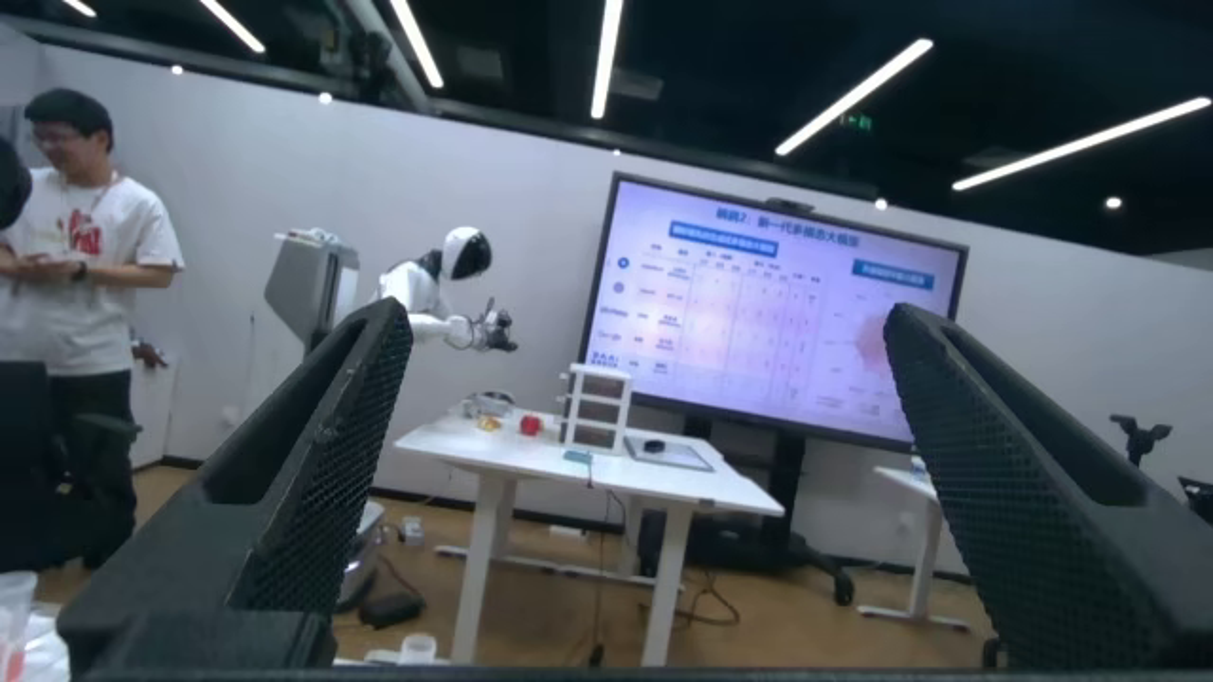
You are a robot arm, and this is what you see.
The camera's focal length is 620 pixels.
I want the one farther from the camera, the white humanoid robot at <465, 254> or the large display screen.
The large display screen.
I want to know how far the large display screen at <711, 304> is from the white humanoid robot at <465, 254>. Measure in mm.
Approximately 1409 millimeters.
